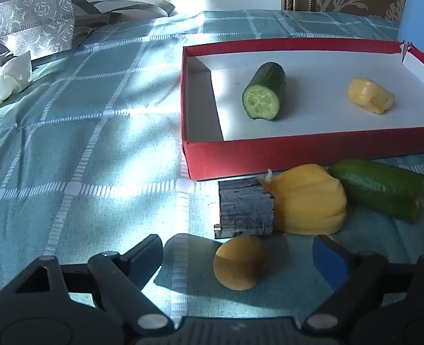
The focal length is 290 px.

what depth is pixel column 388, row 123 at About 24 cm
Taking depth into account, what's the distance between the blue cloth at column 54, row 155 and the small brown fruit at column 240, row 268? About 20 cm
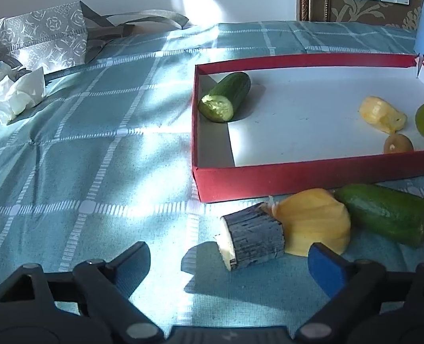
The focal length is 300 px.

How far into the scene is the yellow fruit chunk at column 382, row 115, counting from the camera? About 24 cm
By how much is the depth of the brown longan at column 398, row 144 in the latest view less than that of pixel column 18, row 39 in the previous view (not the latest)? 20 cm
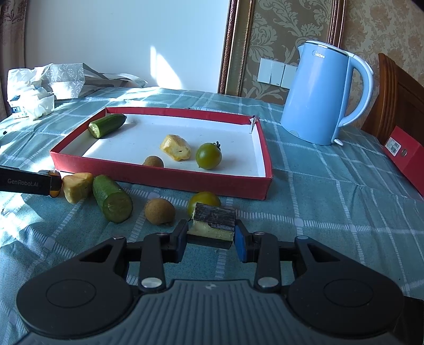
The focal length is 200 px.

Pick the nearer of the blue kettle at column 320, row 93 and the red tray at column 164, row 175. The red tray
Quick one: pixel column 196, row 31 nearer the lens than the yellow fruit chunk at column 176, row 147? No
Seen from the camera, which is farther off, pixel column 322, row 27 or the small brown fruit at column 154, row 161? Pixel column 322, row 27
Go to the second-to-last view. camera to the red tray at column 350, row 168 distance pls About 20 cm
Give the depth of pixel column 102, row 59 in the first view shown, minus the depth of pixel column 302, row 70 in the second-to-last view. 6 cm
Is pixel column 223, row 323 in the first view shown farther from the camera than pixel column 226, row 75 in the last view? No
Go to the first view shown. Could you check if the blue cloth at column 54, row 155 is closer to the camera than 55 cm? Yes
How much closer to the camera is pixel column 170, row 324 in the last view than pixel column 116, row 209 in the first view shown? 16 cm
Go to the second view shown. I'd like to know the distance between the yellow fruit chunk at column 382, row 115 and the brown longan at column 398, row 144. About 5 cm
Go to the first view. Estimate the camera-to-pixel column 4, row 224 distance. About 19 cm
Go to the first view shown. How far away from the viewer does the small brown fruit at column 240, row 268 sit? About 14 cm
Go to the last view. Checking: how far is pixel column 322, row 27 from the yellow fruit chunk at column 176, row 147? About 69 cm
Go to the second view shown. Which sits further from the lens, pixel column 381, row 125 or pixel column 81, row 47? Pixel column 81, row 47
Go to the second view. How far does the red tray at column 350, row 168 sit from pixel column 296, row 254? About 7 cm
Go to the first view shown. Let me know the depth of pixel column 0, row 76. About 31 cm
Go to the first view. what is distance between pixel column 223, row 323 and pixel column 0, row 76 About 43 cm
